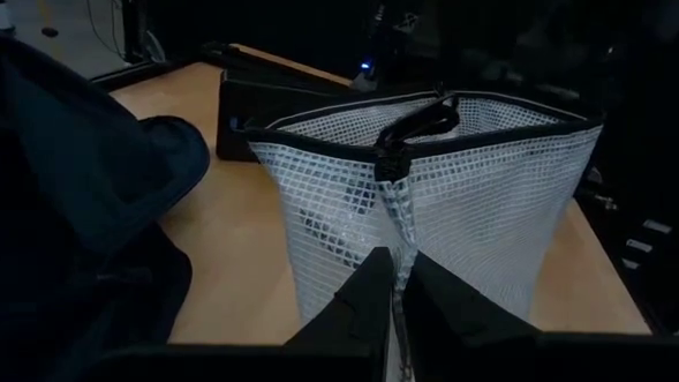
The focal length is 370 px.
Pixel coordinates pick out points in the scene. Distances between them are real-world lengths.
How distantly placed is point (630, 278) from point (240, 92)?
0.526 m

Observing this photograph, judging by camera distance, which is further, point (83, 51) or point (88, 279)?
point (83, 51)

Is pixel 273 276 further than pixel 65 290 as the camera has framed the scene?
Yes

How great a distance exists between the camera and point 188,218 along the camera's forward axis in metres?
0.373

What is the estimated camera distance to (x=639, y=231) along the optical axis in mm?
671

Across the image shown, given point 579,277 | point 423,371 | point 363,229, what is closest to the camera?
point 423,371

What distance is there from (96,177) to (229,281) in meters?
0.131

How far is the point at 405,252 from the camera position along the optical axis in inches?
3.88

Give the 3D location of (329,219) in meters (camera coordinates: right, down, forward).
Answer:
(-0.003, 0.009, 0.117)

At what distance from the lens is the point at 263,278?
13.09 inches

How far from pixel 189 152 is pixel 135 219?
5.93 inches

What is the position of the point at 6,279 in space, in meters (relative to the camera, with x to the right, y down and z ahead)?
(-0.222, 0.059, 0.254)

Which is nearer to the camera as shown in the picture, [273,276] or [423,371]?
[423,371]

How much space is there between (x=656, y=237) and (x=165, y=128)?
2.739 feet

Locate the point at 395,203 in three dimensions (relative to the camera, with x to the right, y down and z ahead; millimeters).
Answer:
(16, 4, 107)

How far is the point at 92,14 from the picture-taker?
110.22 inches

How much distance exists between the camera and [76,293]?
239mm

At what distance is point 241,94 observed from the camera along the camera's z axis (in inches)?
16.86

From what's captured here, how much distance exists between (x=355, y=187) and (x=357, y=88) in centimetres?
68.4

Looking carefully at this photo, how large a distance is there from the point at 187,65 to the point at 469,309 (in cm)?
75.2

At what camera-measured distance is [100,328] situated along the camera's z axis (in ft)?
0.772

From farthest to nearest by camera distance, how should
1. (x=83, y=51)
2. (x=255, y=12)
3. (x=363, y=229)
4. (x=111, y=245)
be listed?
(x=83, y=51) > (x=255, y=12) > (x=111, y=245) > (x=363, y=229)

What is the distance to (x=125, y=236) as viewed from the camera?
0.769 ft
